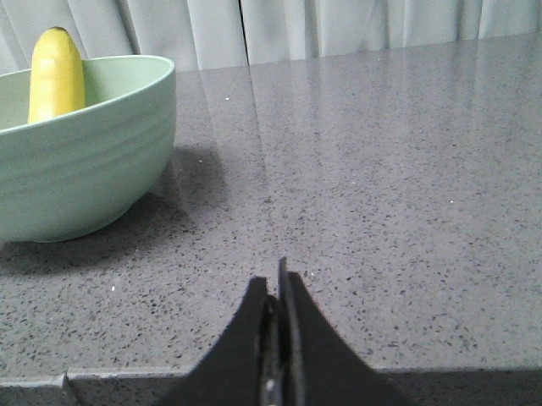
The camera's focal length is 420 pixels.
Which is closer to the camera if you compare the point at (521, 20) and the point at (95, 139)? Answer in a sentence.
Answer:
Of the two, the point at (521, 20) and the point at (95, 139), the one nearest the camera is the point at (95, 139).
I'm checking: the point at (388, 296) further than 0.1 metres from the camera? Answer yes or no.
Answer:
yes
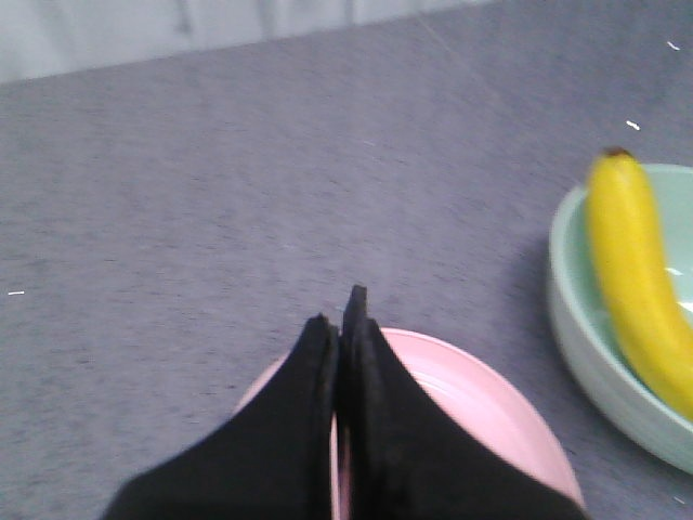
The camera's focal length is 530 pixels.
Which is closer to the camera if you compare the point at (134, 375) and the point at (502, 233)? Answer in a sentence.
Answer:
Of the two, the point at (134, 375) and the point at (502, 233), the one nearest the camera is the point at (134, 375).
I'm checking: the point at (479, 436) further than 0.7 metres from the camera? Answer yes or no.
Answer:
no
